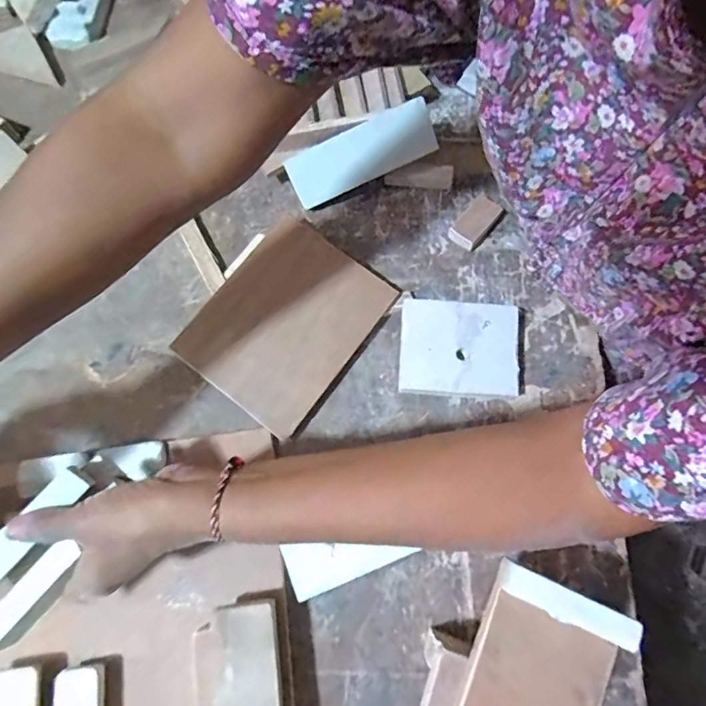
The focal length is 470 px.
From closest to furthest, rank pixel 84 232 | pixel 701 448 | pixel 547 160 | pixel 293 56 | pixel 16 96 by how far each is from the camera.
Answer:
pixel 701 448
pixel 293 56
pixel 84 232
pixel 547 160
pixel 16 96

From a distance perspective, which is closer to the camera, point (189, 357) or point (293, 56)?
point (293, 56)

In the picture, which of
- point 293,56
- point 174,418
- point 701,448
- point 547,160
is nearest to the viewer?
point 701,448

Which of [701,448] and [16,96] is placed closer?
[701,448]

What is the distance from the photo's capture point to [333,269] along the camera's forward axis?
0.442m

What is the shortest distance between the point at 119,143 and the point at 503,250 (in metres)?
0.351

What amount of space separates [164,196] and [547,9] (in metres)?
0.210

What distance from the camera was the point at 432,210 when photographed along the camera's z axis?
0.479m

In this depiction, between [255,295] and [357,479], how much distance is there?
0.757 ft

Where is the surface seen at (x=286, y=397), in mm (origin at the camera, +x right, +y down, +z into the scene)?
(-58, 39, 410)

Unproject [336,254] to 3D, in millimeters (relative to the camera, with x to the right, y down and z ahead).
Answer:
(-15, -92, 446)

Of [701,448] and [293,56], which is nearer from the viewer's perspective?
[701,448]

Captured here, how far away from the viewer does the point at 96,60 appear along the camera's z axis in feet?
1.813

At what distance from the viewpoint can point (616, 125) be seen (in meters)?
0.263

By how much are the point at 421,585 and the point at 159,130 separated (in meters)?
0.365

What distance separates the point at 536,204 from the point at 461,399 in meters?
0.175

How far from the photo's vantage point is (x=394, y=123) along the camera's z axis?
446mm

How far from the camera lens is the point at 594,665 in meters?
0.305

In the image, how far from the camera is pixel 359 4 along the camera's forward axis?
202 millimetres

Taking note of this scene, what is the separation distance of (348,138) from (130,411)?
0.324 meters

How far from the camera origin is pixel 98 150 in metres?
0.226

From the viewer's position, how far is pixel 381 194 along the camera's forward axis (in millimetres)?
484

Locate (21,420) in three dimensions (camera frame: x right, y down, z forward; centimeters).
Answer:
(-29.6, 6.0, 42.4)
